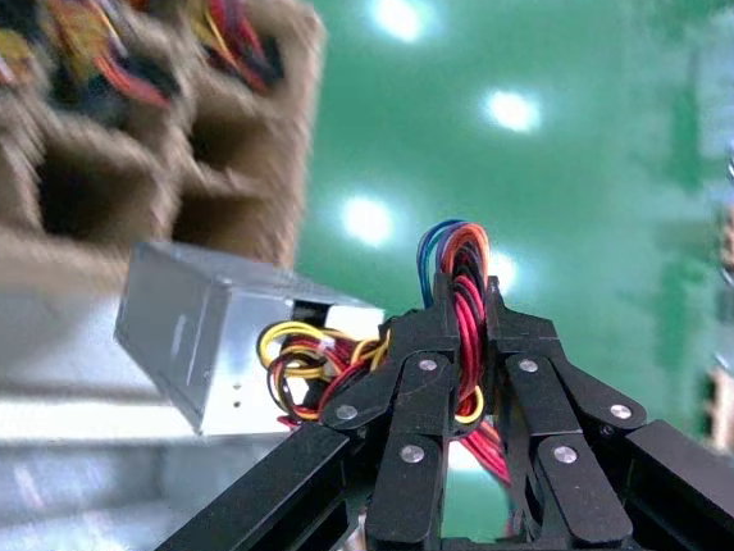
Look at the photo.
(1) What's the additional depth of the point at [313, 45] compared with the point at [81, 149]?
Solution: 10.0 cm.
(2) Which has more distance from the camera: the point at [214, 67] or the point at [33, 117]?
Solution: The point at [214, 67].
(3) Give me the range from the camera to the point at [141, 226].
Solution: 42.5 cm.
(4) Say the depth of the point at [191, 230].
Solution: 54.8 cm.
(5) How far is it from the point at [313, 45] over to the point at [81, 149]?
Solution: 21.0 cm.
